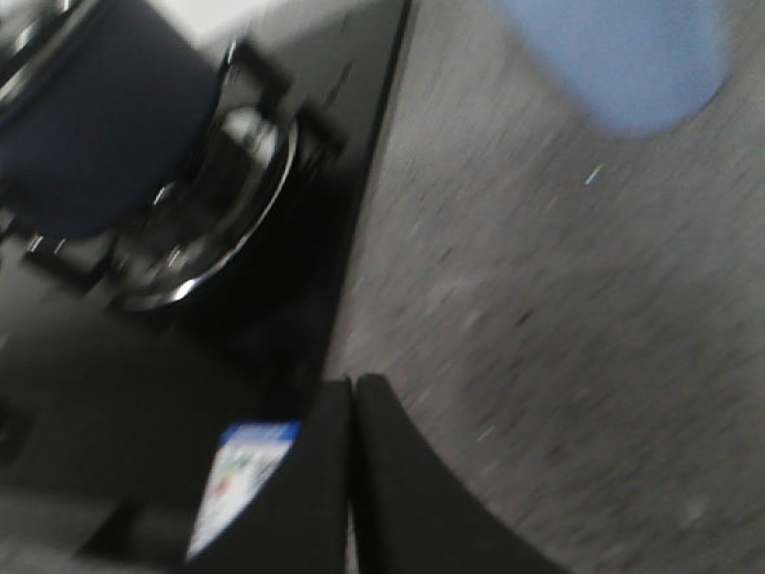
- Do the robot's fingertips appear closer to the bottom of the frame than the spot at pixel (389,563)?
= no
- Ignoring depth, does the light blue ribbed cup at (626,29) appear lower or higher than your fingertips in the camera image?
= higher
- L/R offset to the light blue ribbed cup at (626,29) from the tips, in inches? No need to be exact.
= right: 4
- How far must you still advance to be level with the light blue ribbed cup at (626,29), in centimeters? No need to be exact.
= 13
